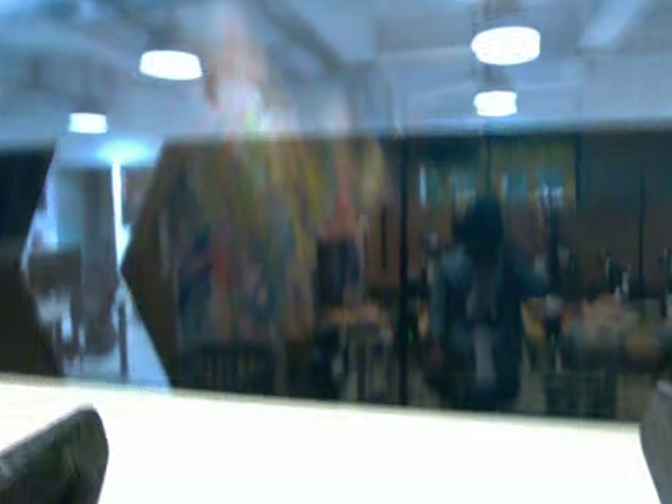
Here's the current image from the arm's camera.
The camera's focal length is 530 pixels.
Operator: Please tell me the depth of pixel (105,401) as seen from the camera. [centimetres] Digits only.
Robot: 96.7
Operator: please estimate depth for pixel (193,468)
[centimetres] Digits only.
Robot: 89.3
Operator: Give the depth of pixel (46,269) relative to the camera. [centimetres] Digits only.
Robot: 100.4
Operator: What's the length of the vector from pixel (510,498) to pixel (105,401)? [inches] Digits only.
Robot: 27.6
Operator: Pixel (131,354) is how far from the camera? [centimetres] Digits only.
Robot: 96.0
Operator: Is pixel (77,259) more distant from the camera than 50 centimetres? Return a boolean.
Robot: True
